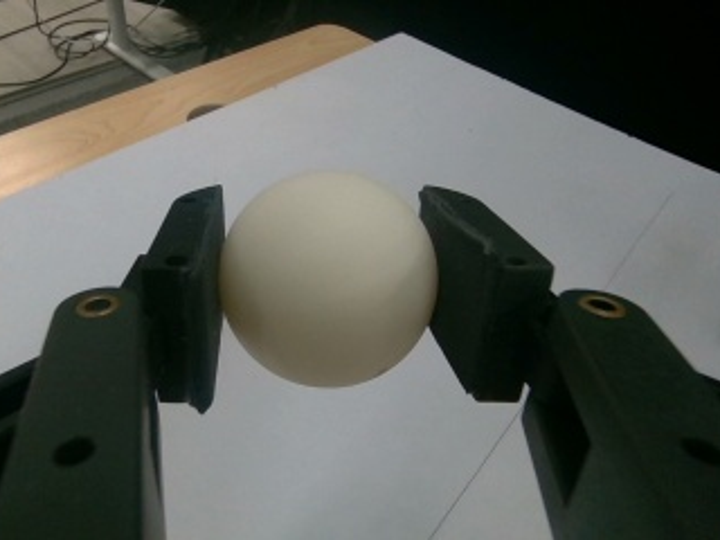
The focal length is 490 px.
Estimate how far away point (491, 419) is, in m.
0.232
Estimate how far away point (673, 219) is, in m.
0.355
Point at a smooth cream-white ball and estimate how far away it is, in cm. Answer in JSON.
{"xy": [327, 257], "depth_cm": 9.3}
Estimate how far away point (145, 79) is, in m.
1.759
